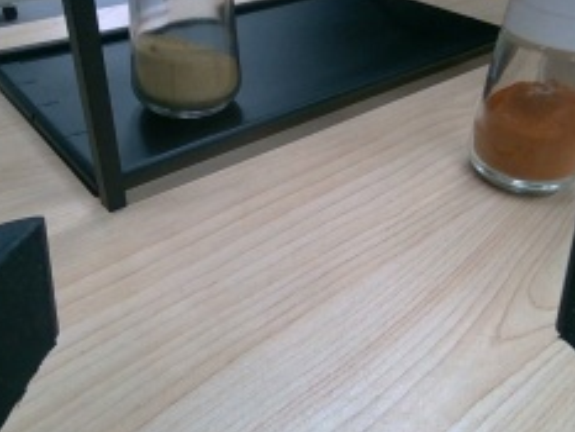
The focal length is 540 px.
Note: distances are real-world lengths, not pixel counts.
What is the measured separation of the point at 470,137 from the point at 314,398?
23.4 centimetres

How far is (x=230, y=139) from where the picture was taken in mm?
337

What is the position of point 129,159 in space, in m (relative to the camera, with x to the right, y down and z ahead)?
(-0.092, -0.033, 0.306)

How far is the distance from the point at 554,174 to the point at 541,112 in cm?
3.9

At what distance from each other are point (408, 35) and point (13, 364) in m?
0.470

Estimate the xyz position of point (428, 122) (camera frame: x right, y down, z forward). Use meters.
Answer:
(0.099, -0.067, 0.387)

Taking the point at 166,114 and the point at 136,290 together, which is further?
the point at 166,114

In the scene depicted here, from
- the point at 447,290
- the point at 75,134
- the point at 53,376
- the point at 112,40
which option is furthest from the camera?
the point at 112,40

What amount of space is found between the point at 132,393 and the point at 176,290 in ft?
0.182

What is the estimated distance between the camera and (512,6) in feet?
0.976

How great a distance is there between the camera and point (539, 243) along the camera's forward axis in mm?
286

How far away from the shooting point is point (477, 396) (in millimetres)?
213

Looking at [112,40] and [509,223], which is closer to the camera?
[509,223]

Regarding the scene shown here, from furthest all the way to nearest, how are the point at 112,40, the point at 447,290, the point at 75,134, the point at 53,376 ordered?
the point at 112,40 → the point at 75,134 → the point at 447,290 → the point at 53,376

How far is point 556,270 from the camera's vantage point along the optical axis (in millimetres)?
271

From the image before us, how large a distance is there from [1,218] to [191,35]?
148mm

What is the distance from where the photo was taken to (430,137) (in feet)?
1.214

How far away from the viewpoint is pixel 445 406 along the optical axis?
8.21 inches

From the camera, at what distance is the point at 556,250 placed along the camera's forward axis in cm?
28.2

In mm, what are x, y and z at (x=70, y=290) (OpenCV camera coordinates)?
(-102, 35, 245)

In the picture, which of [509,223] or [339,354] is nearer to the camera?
[339,354]

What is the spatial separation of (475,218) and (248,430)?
17.3 cm

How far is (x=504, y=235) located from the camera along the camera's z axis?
0.950ft
